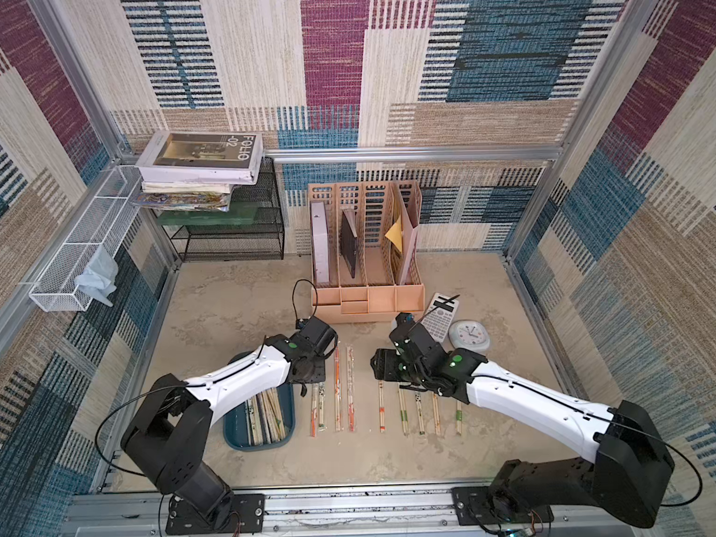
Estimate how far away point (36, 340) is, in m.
0.690
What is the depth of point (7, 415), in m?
0.625
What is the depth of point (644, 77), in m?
0.734
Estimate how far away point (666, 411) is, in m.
0.705
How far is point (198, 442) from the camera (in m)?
0.451
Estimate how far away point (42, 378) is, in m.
0.705
